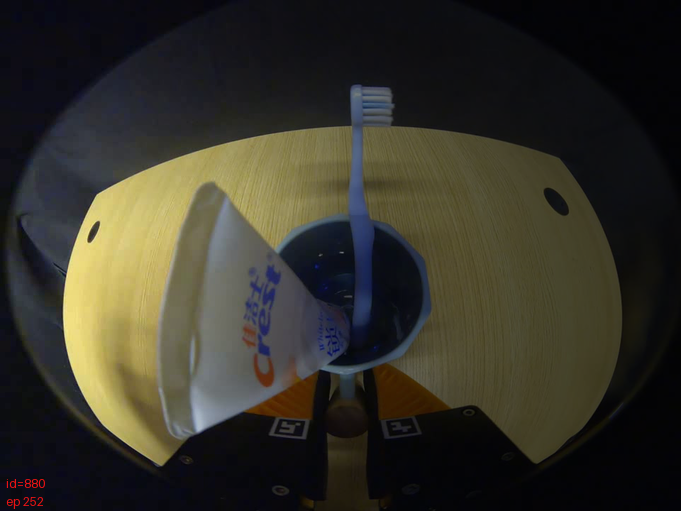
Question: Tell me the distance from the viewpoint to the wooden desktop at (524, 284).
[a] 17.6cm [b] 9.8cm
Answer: [a]

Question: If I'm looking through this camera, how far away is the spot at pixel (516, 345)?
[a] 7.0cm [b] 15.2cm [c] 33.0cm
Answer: [b]

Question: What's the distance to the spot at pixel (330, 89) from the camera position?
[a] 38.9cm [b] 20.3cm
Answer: [b]

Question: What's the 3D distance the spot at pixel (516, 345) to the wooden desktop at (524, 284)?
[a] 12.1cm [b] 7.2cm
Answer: [b]

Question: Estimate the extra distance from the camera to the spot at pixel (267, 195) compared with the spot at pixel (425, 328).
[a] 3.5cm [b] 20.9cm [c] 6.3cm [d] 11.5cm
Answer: [c]

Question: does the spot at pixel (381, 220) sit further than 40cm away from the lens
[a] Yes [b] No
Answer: [b]

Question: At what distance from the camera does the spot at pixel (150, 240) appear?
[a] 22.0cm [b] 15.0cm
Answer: [a]

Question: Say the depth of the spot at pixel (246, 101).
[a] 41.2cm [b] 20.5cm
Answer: [b]

